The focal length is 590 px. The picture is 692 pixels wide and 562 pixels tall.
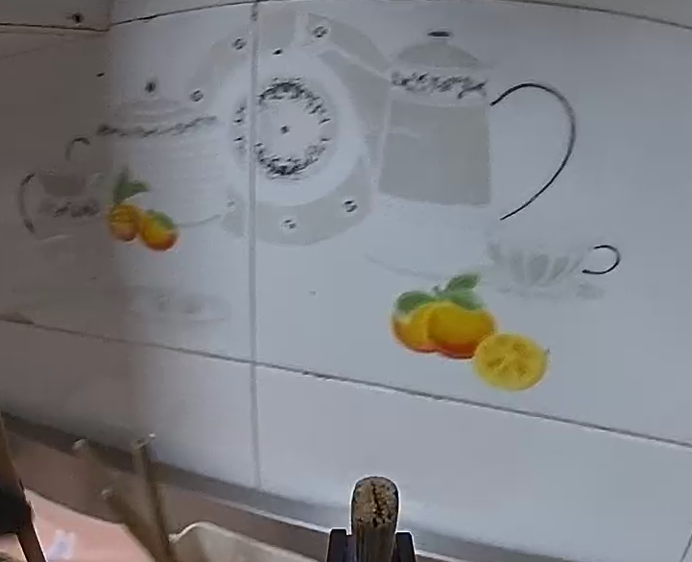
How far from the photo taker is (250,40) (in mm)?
356

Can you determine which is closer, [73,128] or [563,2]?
[563,2]

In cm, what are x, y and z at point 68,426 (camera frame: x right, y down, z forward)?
(-26.7, 12.8, 50.8)

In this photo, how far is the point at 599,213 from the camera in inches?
12.27

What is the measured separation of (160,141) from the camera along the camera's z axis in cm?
39.6

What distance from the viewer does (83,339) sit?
471mm

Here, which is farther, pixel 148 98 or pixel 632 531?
pixel 148 98

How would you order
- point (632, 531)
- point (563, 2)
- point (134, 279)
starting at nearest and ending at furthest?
point (563, 2)
point (632, 531)
point (134, 279)

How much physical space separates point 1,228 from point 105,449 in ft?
0.741

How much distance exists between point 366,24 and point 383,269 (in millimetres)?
153

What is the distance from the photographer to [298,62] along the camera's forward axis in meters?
0.350

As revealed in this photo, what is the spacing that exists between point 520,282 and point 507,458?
120mm

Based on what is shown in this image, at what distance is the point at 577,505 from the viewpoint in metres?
0.356

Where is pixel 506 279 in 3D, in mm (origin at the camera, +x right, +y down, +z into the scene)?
(94, -3, 340)

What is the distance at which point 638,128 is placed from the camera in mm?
292

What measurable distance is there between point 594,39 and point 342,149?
162 mm

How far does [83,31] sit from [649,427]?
1.533ft

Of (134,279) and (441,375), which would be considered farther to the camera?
(134,279)

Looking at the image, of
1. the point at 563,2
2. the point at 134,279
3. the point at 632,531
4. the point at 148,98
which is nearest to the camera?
the point at 563,2

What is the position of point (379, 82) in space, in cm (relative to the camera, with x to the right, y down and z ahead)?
(1.9, -11.9, 33.7)

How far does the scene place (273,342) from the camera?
0.406 m

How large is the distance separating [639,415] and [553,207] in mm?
140

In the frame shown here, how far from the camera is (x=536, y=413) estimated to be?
0.353m
